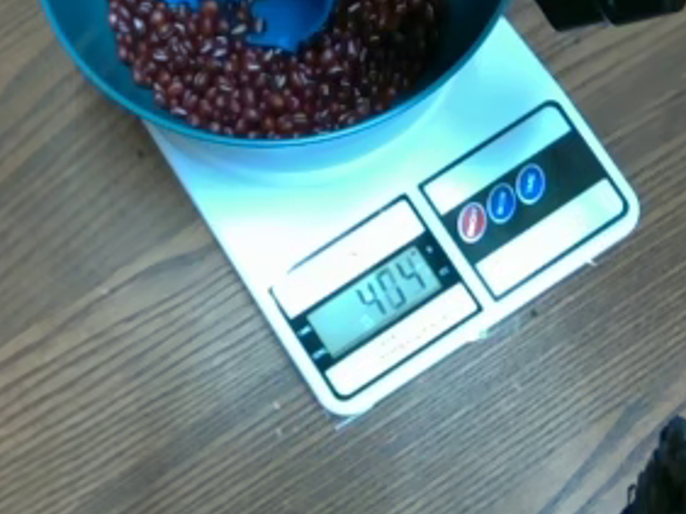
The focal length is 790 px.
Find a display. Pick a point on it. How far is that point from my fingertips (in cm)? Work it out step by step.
Where the fingertips would meet: pixel (265, 480), depth: about 9.5 cm
Display: pixel (385, 293), depth: about 31.6 cm
Ahead = object depth - fingertip depth = 31.6 - 9.5 = 22.1 cm
Right of the fingertips: about 4.6 cm
Down from the fingertips: about 0.3 cm
Straight-line distance = sqrt(ahead^2 + right^2 + down^2) = sqrt(22.1^2 + 4.6^2 + 0.3^2) = 22.6 cm
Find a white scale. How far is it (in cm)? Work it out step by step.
Position in the image: (397, 230)
Opposite edges: (244, 279), (554, 83)
Size in the image = sqrt((554 - 244)^2 + (279 - 83)^2) = 367 px
True size: about 15.1 cm
Depth = focal length * true size / size in the image = 790 * 15.1 / 367 = 32.5 cm
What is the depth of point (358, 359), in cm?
31.1
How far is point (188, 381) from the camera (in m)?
0.330
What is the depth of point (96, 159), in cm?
35.7
